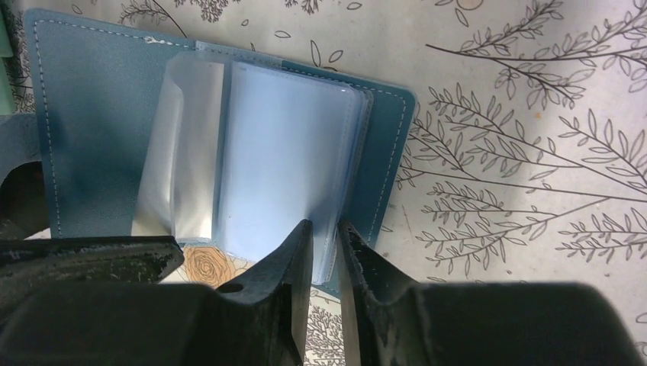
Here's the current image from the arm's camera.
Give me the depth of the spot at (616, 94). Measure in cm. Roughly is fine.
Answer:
10 cm.
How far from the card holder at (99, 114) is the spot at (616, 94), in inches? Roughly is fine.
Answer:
8 in.
